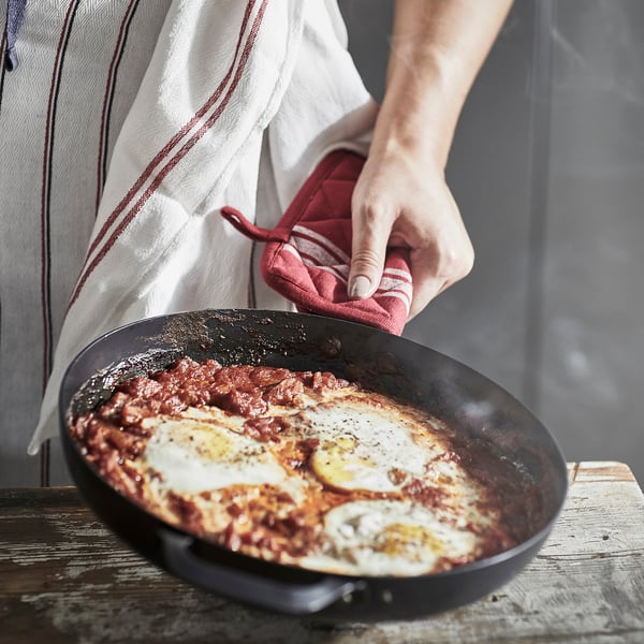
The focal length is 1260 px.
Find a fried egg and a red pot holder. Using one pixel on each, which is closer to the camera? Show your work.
Fried egg: pixel (388, 540), depth ≈ 63.9 cm
Red pot holder: pixel (326, 251), depth ≈ 88.9 cm
Depths: 63.9 < 88.9
Closer: fried egg
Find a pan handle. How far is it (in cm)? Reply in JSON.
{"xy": [249, 581], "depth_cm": 57.5}
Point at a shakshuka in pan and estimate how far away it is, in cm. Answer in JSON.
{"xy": [305, 470], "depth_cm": 69.1}
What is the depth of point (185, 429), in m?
0.699
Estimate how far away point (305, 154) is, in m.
0.946
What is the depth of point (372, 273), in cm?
85.0
